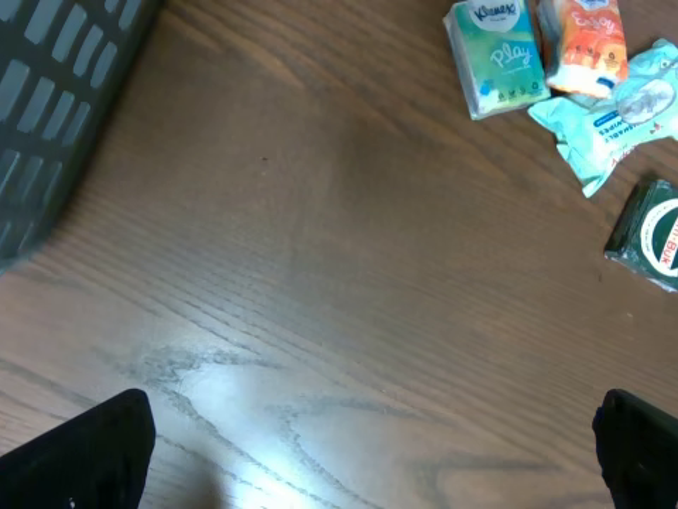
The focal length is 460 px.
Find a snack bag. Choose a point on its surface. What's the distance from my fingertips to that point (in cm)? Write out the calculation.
Where the fingertips would meet: at (366, 417), depth ≈ 9.5 cm
Snack bag: at (582, 28), depth ≈ 28.8 cm
Ahead = object depth - fingertip depth = 28.8 - 9.5 = 19.3 cm
Right of the fingertips ≈ 13.5 cm
Down from the fingertips ≈ -17.7 cm
Total distance = √(ahead² + right² + down²) = √(19.3² + 13.5² + (-17.7)²) = 29.5 cm
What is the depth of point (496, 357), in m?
0.34
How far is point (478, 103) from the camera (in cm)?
30.1
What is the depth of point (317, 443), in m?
0.32
